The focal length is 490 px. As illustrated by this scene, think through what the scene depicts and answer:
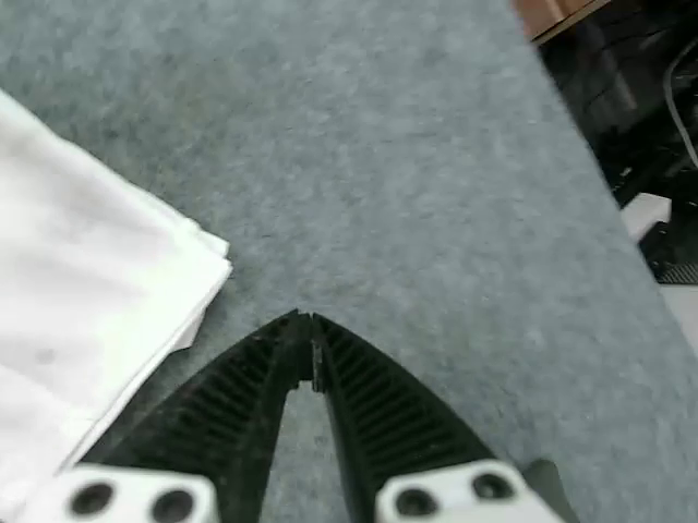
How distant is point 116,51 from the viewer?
0.25 meters

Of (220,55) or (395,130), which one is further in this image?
(395,130)

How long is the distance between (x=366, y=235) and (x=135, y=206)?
124 mm

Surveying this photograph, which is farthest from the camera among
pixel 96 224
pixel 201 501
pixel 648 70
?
pixel 648 70

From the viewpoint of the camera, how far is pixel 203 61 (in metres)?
0.26

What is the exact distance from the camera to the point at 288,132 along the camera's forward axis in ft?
0.90

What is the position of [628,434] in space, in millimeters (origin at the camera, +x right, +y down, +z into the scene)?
(198, 124, 345)

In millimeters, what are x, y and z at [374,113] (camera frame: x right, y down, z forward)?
(18, -83, 290)

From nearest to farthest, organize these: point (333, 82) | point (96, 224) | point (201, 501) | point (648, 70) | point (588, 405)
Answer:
point (201, 501) → point (96, 224) → point (333, 82) → point (588, 405) → point (648, 70)

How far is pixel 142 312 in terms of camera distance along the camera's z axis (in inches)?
9.68

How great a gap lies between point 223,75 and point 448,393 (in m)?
0.22

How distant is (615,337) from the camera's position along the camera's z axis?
0.34 m

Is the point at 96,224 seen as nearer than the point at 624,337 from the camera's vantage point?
Yes

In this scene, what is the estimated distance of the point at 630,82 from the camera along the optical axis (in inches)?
49.29

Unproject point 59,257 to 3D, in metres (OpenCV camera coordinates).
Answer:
(-0.134, 0.001, 0.235)

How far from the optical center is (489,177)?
0.32 meters

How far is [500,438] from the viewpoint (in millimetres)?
312

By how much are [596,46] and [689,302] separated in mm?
673

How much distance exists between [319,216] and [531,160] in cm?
15.0

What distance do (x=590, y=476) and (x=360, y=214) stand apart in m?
0.24

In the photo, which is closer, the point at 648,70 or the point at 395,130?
the point at 395,130

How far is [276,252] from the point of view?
0.885 ft

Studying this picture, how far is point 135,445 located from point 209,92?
0.21 m
